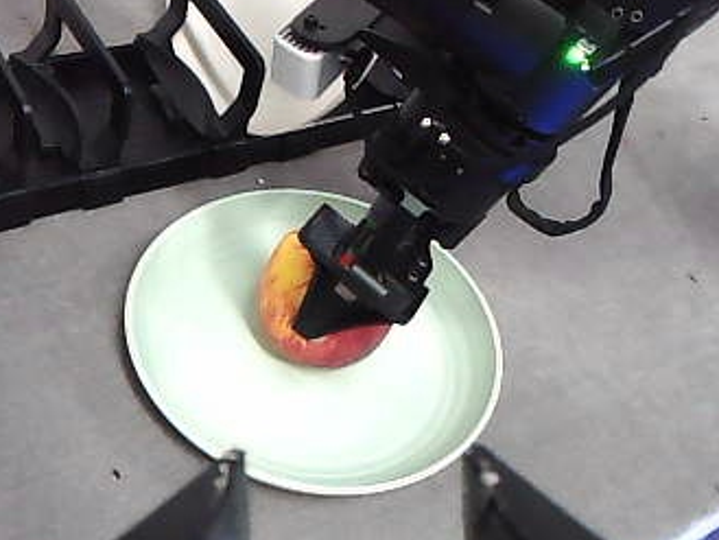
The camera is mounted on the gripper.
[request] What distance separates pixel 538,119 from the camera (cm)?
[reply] Approx. 38.5 centimeters.
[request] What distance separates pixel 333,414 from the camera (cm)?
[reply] Approx. 50.8 centimeters.
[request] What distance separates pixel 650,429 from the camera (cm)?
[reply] Approx. 55.5 centimeters.
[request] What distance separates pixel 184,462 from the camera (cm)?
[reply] Approx. 47.7 centimeters.
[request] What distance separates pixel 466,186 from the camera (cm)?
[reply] Approx. 42.3 centimeters.
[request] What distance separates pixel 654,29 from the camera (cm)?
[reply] Approx. 35.3 centimeters.
